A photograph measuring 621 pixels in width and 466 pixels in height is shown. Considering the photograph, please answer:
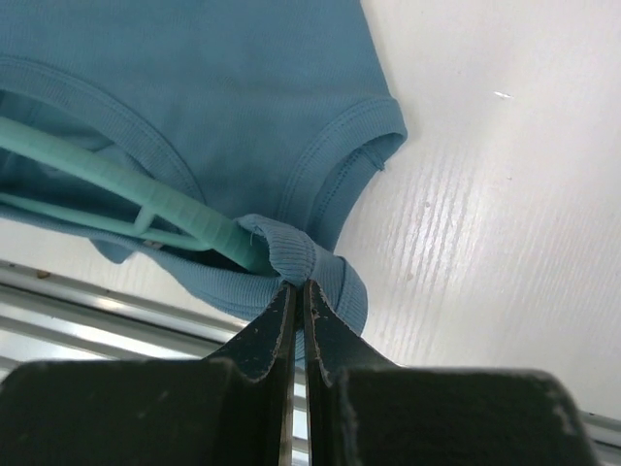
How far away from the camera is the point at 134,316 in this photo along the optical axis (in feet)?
0.836

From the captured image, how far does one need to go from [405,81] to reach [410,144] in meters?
0.036

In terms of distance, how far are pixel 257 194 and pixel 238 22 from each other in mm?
89

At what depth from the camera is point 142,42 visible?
0.196 metres

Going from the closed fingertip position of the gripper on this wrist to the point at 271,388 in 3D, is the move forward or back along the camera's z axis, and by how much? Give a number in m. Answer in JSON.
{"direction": "back", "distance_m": 0.107}

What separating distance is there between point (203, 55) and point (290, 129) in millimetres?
59

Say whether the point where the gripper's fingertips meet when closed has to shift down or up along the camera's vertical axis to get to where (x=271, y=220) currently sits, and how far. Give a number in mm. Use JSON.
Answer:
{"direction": "up", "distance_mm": 27}

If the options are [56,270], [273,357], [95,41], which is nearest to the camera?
[273,357]

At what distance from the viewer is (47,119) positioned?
0.672 ft

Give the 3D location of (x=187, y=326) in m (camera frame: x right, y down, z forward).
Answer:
(-0.081, 0.060, 0.251)

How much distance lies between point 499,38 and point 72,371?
0.821ft

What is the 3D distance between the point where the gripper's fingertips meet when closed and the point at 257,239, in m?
0.033

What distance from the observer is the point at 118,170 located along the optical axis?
0.143m

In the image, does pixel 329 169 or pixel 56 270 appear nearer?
pixel 329 169

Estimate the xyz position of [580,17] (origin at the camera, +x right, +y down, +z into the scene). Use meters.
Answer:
(0.148, -0.120, 0.206)

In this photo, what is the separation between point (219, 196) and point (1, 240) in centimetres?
16.1

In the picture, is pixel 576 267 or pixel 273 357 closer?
pixel 273 357

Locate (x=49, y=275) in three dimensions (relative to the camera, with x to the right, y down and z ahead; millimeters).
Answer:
(-177, 26, 254)

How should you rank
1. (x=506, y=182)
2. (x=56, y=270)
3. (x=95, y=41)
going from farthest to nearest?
(x=56, y=270) > (x=506, y=182) > (x=95, y=41)

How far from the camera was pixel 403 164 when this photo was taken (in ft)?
0.738

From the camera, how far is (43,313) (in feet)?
0.841

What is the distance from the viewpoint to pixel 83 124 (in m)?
0.206

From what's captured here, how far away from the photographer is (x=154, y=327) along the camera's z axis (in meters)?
0.257

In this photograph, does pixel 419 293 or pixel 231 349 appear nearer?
pixel 231 349

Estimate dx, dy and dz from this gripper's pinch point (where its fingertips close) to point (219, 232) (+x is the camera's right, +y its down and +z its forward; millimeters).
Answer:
(-34, -22, 10)

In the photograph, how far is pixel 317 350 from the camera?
8.2 centimetres
